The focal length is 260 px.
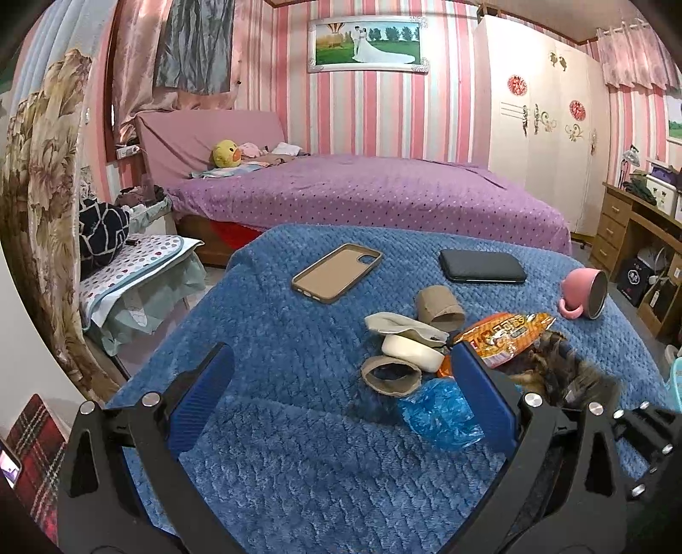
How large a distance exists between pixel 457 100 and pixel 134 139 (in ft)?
9.646

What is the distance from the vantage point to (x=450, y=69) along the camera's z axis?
6.678 ft

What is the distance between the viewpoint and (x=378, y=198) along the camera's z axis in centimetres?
102.3

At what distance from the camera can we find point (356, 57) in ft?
7.195

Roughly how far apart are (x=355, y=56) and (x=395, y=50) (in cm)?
44.9

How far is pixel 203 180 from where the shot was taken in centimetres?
133.8

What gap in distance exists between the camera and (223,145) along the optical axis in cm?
164.6

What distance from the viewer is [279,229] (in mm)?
532

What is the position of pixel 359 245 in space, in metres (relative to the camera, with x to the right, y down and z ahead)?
(0.033, -0.044, 0.452)

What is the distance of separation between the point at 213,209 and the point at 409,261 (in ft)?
3.655

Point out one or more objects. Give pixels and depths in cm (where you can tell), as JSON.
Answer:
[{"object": "blue blanket", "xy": [264, 426], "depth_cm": 18.3}, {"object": "orange snack bag", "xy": [503, 337], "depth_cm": 24.5}, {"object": "blue plastic bag", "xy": [439, 414], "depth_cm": 15.6}, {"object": "grey wrapper", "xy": [559, 375]}]

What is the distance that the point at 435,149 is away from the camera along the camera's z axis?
254.9 centimetres

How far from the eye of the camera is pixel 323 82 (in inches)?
95.08

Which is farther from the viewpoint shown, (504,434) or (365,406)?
(365,406)

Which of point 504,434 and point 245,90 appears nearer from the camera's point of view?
point 504,434

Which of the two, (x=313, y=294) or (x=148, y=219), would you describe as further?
(x=148, y=219)

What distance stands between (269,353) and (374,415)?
127 millimetres

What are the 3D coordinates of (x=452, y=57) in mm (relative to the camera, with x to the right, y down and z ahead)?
(1212, -2324, 1954)
